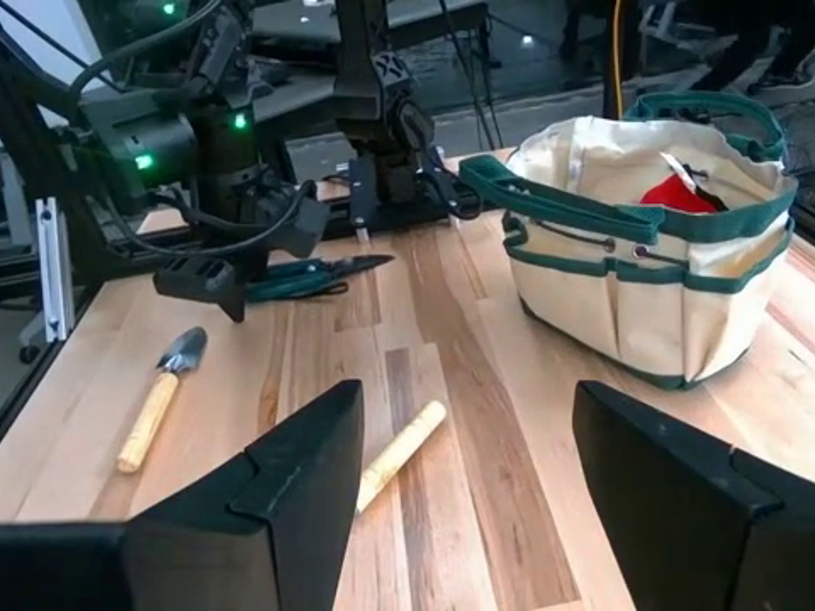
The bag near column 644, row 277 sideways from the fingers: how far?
Around 123 mm right.
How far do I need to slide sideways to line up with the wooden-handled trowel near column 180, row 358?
227 mm left, more or less.
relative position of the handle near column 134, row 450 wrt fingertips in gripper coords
223 mm left, 183 mm down and 238 mm forward in the hand's frame.
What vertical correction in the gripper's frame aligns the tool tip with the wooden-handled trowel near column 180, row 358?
The up/down offset of the wooden-handled trowel near column 180, row 358 from the tool axis, in the end effector's frame, is 158 mm down.
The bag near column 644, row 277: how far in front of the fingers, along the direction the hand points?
Around 228 mm to go.
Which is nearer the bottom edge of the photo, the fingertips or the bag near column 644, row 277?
The fingertips are nearer the bottom of the photo than the bag near column 644, row 277.
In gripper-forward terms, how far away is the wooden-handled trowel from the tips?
Close to 339 mm.
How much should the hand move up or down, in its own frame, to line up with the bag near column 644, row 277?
In the gripper frame, the vertical correction needed to align with the bag near column 644, row 277 is 47 mm down.
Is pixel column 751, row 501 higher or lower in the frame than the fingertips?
In the frame, pixel column 751, row 501 appears lower than the fingertips.
